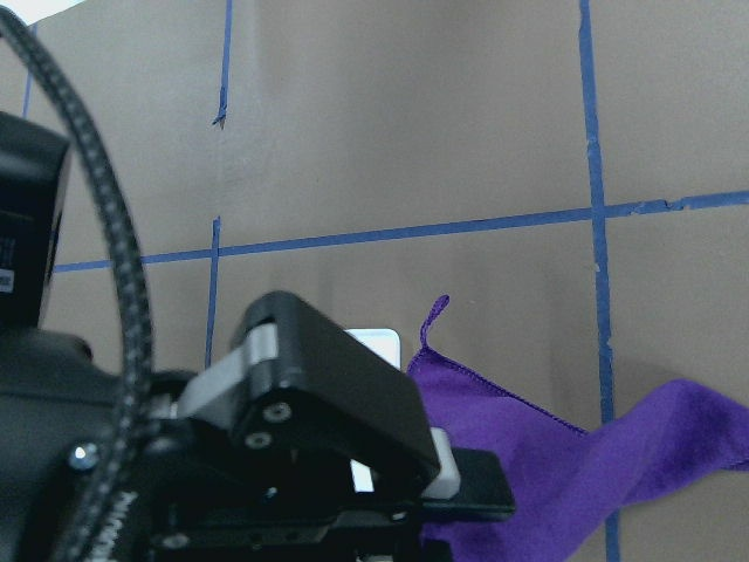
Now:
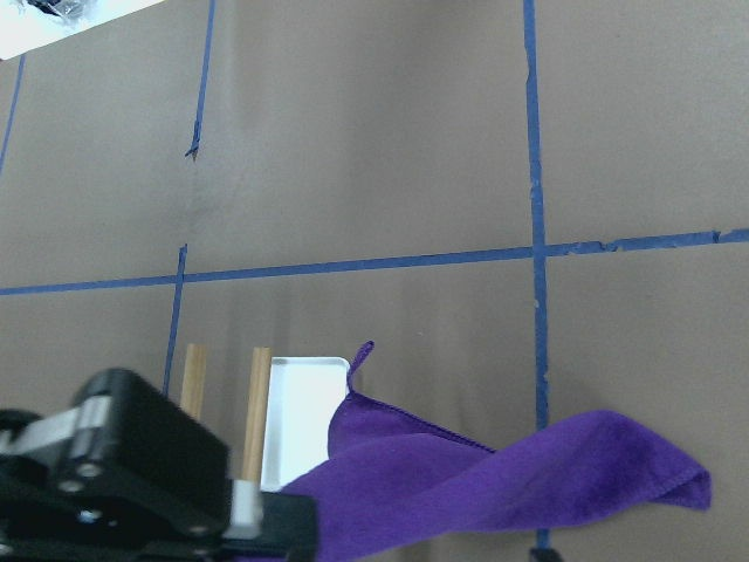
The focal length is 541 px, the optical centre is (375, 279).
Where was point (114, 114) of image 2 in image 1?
[134, 83]
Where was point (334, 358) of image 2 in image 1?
[380, 330]
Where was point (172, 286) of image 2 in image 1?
[208, 260]
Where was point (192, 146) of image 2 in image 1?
[219, 114]
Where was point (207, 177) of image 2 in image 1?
[237, 146]
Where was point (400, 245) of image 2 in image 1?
[447, 210]
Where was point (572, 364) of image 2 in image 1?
[638, 330]
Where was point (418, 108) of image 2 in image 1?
[461, 64]
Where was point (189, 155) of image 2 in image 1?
[216, 123]
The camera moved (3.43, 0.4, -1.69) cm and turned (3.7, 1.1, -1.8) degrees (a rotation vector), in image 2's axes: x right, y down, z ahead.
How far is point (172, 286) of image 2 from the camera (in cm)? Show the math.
Same point in image 1: (208, 260)
Lens distortion: small
Without the rotation = (208, 260) rotated by (-3.7, -1.1, 1.8) degrees = (197, 290)
Disparity in x = 197 − 172 = 25 px
Pixels from centre = 197 − 375 = -178 px
Depth = (focal length × move right − pixels from centre × move ahead) / disparity = (541 × 3.43 − (-178) × (-1.69)) / 25 = (1855.63 − 300.82) / 25 = 1554.81 / 25 = 62.2 cm
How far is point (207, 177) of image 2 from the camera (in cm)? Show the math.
Same point in image 1: (237, 146)
Lens distortion: small
Without the rotation = (237, 146) rotated by (-3.7, -1.1, 1.8) degrees = (232, 178)
Disparity in x = 232 − 207 = 25 px
Pixels from centre = 232 − 375 = -143 px
Depth = (focal length × move right − pixels from centre × move ahead) / disparity = (541 × 3.43 − (-143) × (-1.69)) / 25 = (1855.63 − 241.67) / 25 = 1613.96 / 25 = 64.6 cm
